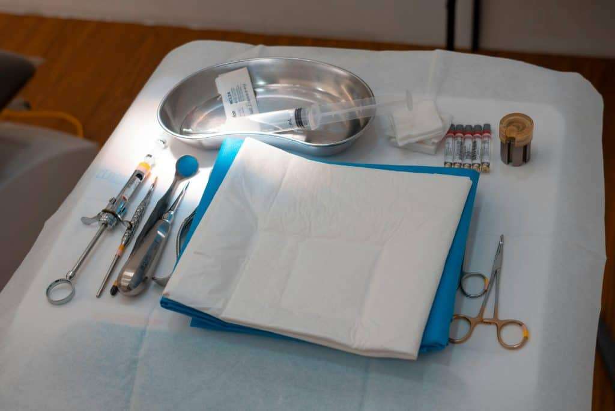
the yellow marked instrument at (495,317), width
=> About 0.061 metres.
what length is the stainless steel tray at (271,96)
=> 0.218 metres or so.
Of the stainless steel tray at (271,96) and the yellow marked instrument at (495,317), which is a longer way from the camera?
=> It would be the stainless steel tray.
